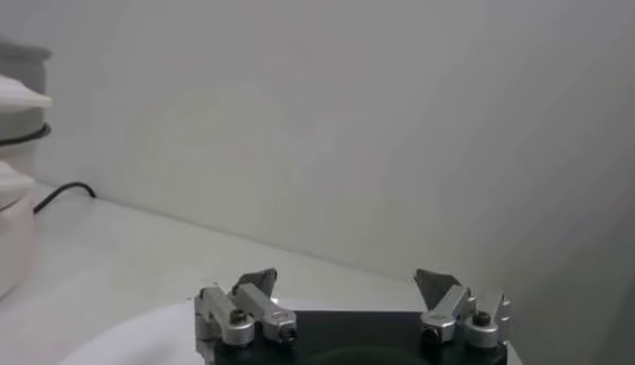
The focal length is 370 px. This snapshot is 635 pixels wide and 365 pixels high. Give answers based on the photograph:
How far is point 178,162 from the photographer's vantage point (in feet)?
1.910

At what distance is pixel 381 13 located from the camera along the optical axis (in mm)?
491

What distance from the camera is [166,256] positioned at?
484 millimetres

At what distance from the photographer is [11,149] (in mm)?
297

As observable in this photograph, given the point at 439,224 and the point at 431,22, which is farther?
the point at 439,224

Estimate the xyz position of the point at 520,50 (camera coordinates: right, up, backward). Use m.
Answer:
(0.266, 0.172, -0.472)

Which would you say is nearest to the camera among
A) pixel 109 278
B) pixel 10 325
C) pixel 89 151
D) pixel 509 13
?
pixel 10 325

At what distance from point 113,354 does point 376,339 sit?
0.756 ft

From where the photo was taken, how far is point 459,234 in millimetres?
533

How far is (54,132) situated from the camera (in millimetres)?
605

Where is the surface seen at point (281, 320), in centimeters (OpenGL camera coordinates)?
(-1.4, -5.3, -14.0)

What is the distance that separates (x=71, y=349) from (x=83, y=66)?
446 mm

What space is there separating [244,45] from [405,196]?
31.8 cm

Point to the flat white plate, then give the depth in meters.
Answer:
(113, 353), 0.276 meters

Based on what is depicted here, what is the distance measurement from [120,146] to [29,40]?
207mm

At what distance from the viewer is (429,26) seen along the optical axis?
484 mm

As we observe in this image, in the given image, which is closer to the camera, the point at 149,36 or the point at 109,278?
the point at 109,278

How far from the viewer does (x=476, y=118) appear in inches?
19.53
